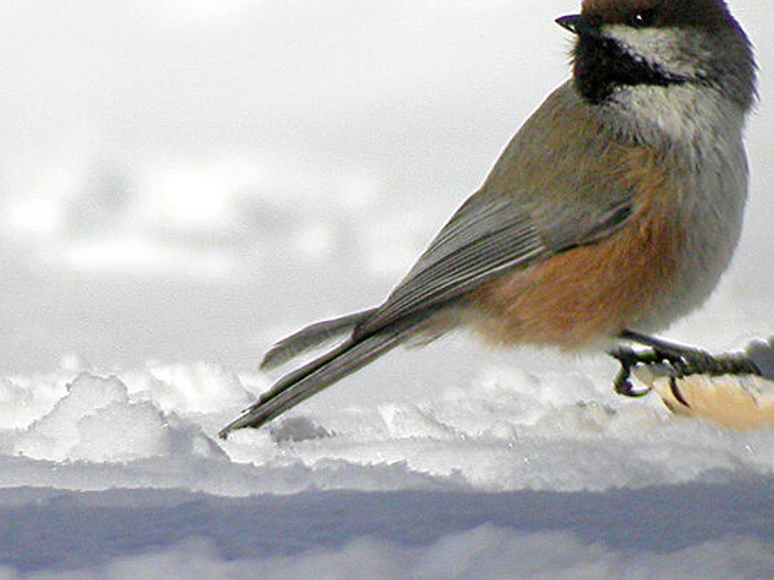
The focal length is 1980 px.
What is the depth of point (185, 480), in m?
0.326
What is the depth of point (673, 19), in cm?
37.7
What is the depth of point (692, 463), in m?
0.336
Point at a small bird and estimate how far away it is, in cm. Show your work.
Pixel: (585, 200)
Opposite edges: (224, 431), (750, 45)
Apparent size = sqrt((750 - 224)^2 + (431 - 45)^2) = 652 px
Actual size ≈ 12.5 cm
Distance from the camera = focal length * actual size / apparent size = 1980 * 12.5 / 652 = 38.0 cm
